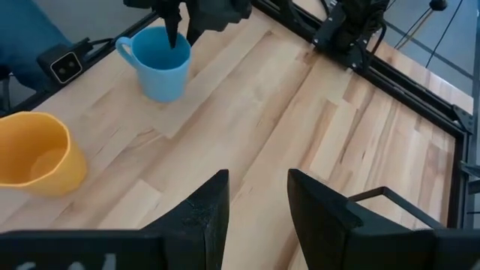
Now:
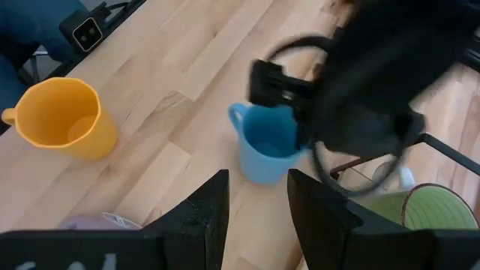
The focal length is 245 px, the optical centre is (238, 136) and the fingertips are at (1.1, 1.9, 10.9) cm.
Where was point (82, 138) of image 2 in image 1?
[45, 176]
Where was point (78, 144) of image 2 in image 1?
[39, 183]
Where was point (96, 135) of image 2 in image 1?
[62, 171]
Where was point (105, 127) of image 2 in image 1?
[73, 163]
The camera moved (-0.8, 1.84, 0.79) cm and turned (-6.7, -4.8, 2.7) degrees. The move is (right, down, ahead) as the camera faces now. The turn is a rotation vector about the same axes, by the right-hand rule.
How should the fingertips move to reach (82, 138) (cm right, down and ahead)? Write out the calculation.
In image 1: (45, 176)
Lens distortion: small, but the point shifts too little to triangulate reliably
Depth ≈ 26.8 cm
Right of the camera = (x − centre x) × depth ÷ focal length = (82 − 238) × 26.8 ÷ 245 = -17.1 cm
Down from the camera = (y − centre y) × depth ÷ focal length = (138 − 136) × 26.8 ÷ 245 = 0.2 cm
Offset = (right, down, depth) − fingertips = (-17.1, 0.2, 26.8) − (1.1, 1.9, 10.9) = (-18.2, -1.7, 15.9) cm
If I closed now, would that point be between the fingertips? no
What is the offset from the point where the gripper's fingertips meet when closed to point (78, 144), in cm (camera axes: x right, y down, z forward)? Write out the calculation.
In image 1: (39, 183)
Lens distortion: small
Corrected for the turn = (39, 183) rotated by (6.7, 4.8, -2.7) degrees = (75, 160)
Disparity in y = 160 − 144 = 16 px
Pixels from centre = 160 − 136 = 24 px
Depth = (focal length × move down − pixels from centre × move ahead) ÷ disparity = (245 × 1.84 − 24 × 0.79) ÷ 16 = (450.8 − 18.96) ÷ 16 = 431.84 ÷ 16 = 27.0 cm
Right of the camera ≈ -17.8 cm
Down from the camera ≈ 0.9 cm
Offset = (right, down, depth) − fingertips = (-17.8, 0.9, 27.0) − (1.1, 1.9, 10.9) = (-18.9, -1.0, 16.1) cm
If I closed now, would that point be between the fingertips? no
